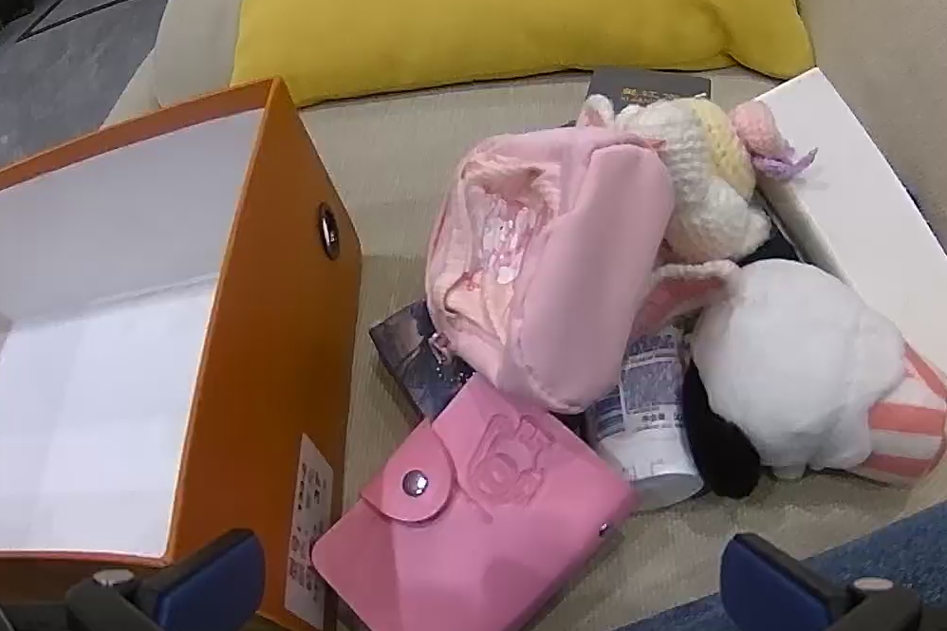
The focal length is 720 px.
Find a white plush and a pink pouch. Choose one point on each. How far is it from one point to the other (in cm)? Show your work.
White plush: pixel (803, 366), depth ≈ 23.9 cm
Pink pouch: pixel (556, 262), depth ≈ 22.2 cm
Offset across the image ≈ 9.5 cm
Depth offset = 23.9 - 22.2 = 1.7 cm
Straight-line distance = √(offset across the image² + depth offset²) = √(9.5² + 1.7²) = 9.7 cm
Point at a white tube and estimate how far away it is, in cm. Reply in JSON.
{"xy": [646, 414], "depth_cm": 27.7}
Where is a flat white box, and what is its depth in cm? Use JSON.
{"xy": [869, 214], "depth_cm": 28.6}
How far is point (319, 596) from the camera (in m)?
0.264
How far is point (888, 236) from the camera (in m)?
0.284
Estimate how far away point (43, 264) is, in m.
0.388
